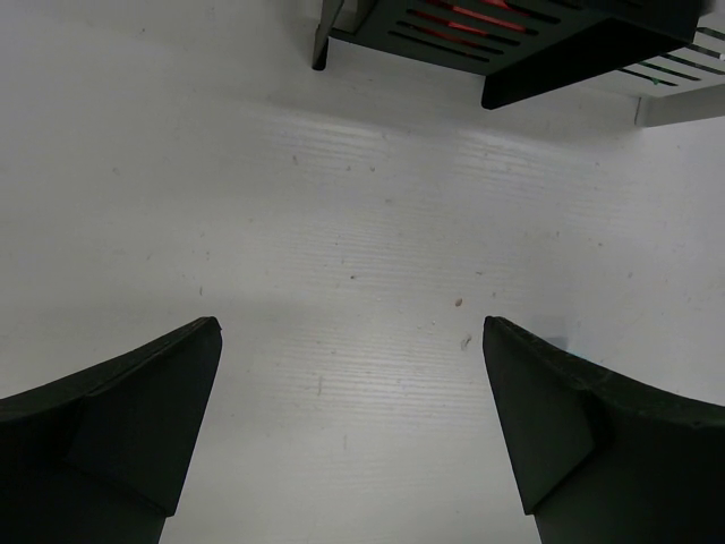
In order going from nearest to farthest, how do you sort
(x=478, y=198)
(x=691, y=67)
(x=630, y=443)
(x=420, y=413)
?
(x=630, y=443), (x=691, y=67), (x=478, y=198), (x=420, y=413)

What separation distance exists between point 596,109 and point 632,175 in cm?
5.2

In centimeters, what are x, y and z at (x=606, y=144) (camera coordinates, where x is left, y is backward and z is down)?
(-15.5, -28.4, -8.6)

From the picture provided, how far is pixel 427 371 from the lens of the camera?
11.25 inches

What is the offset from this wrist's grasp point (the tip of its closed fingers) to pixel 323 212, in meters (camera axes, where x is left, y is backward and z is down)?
(0.018, -0.101, -0.053)

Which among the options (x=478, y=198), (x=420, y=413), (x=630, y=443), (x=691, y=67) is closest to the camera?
(x=630, y=443)

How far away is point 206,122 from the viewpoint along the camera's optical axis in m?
0.23

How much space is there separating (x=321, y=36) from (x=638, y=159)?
221 millimetres

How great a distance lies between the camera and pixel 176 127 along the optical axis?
225 millimetres

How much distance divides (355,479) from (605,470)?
9.48 inches

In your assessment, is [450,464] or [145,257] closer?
[145,257]

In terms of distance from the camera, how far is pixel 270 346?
0.26 m

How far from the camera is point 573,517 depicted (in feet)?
0.29

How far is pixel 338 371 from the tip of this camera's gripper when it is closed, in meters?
0.13

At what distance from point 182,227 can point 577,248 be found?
24.5cm

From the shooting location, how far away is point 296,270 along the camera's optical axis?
0.25 m

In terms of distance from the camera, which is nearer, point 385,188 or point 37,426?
point 37,426

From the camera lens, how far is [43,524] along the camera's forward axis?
0.235 feet

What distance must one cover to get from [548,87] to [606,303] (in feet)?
0.55

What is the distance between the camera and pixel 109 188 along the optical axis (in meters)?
0.22

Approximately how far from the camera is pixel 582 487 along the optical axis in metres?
0.08

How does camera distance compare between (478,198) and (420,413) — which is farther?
(420,413)

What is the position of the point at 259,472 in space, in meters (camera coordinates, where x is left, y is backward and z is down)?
(0.066, -0.273, 0.120)

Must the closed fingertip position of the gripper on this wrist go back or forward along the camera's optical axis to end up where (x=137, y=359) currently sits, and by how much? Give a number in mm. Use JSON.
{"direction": "back", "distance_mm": 46}

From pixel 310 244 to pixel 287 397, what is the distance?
3.69 inches

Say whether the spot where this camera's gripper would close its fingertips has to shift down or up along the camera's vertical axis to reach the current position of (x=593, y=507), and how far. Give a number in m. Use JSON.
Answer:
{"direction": "down", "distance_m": 0.025}

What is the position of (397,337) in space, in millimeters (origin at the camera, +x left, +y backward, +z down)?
(-19, -276, 37)
